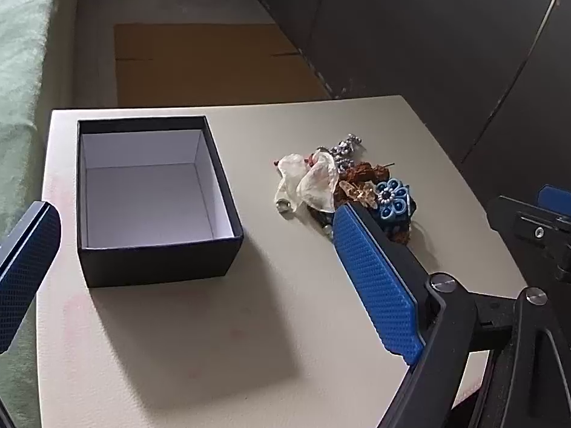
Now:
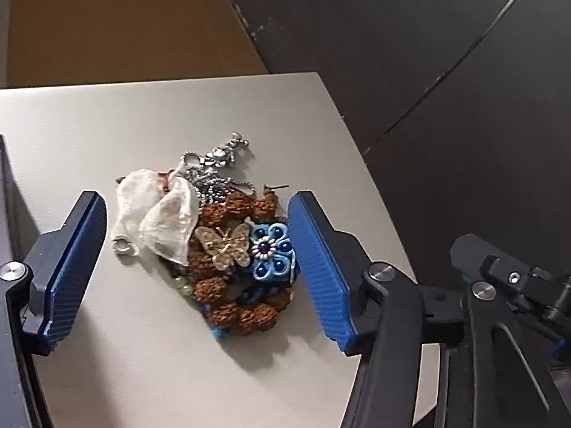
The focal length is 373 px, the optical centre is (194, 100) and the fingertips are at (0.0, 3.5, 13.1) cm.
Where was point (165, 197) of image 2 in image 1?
[312, 168]
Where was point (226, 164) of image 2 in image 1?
[348, 153]
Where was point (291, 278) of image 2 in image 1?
[408, 215]
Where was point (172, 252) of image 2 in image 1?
[322, 205]
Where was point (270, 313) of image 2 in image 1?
[396, 245]
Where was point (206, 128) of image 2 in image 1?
[321, 134]
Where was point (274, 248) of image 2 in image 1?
[393, 194]
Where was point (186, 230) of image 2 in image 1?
[331, 186]
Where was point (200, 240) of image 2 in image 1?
[343, 189]
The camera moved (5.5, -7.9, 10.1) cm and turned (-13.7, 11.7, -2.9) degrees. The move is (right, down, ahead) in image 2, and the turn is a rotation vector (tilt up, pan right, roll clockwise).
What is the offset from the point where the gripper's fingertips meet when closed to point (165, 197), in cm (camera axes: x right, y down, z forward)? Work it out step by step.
In image 1: (312, 168)
Lens distortion: small
Corrected for the turn = (312, 168) rotated by (13.7, -11.7, 2.9) degrees = (230, 81)
Parallax in y = 81 - 197 = -116 px
Pixels from centre = 81 - 100 = -19 px
Depth = (focal length * move down - pixels from centre * move ahead) / parallax = (373 * (-7.9) - (-19) * 10.1) / (-116) = (-2946.7 - (-191.9)) / (-116) = -2754.8 / (-116) = 23.7 cm
Right of the camera = (x - centre x) * depth / focal length = (165 - 194) * 23.7 / 373 = -1.8 cm
Down from the camera = (y - centre y) * depth / focal length = (197 - 100) * 23.7 / 373 = 6.2 cm
From the fingertips = (right, down, depth) - fingertips = (-1.8, 6.2, 23.7) - (0.0, 3.5, 13.1) = (-1.8, 2.7, 10.6) cm
If I closed now, would that point be between the fingertips? no
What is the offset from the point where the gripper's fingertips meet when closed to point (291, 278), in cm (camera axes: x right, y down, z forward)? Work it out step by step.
In image 1: (408, 215)
Lens distortion: significant, but it mostly cancels in the depth
Corrected for the turn = (408, 215) rotated by (13.7, -11.7, 2.9) degrees = (306, 124)
Parallax in y = 124 - 278 = -154 px
Pixels from centre = 124 - 100 = 24 px
Depth = (focal length * move down - pixels from centre * move ahead) / parallax = (373 * (-7.9) - 24 * 10.1) / (-154) = (-2946.7 - 242.4) / (-154) = -3189.1 / (-154) = 20.7 cm
Right of the camera ~ 6.0 cm
Down from the camera ~ 11.0 cm
From the fingertips = (right, down, depth) - fingertips = (6.0, 11.0, 20.7) - (0.0, 3.5, 13.1) = (6.0, 7.5, 7.6) cm
If I closed now, would that point be between the fingertips? no
